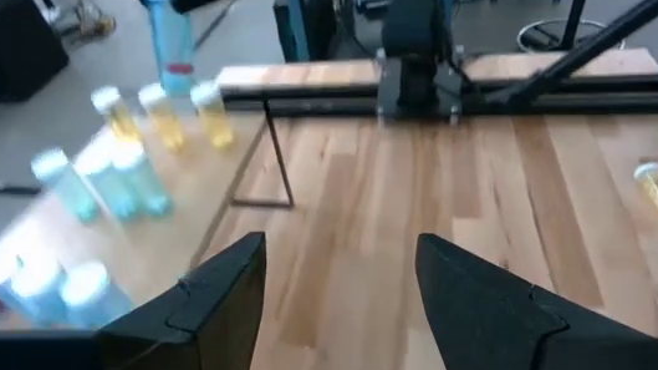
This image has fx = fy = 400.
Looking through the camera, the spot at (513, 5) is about 267.5 cm away.
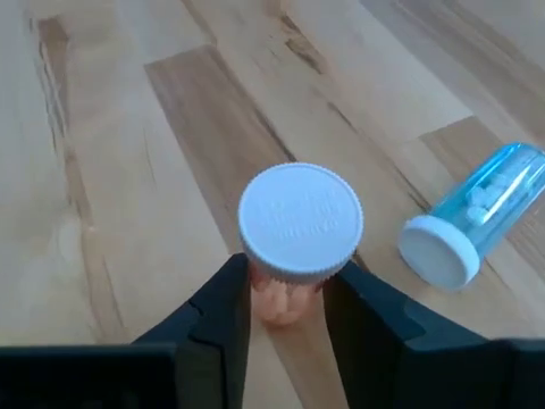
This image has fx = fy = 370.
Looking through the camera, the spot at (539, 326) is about 13.1 cm away.
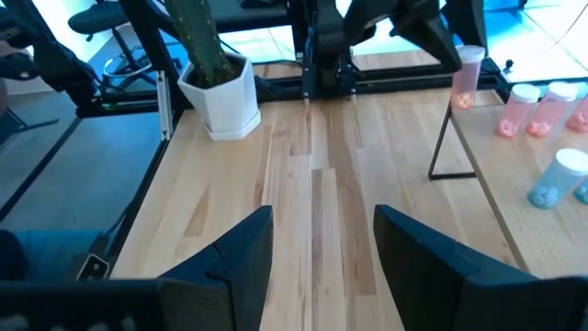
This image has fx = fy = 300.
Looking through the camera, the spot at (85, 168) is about 183.0 cm away.
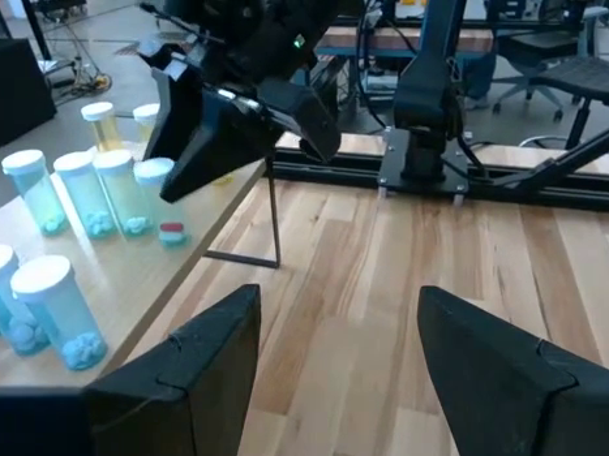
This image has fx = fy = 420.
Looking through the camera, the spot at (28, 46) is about 290.3 cm away.
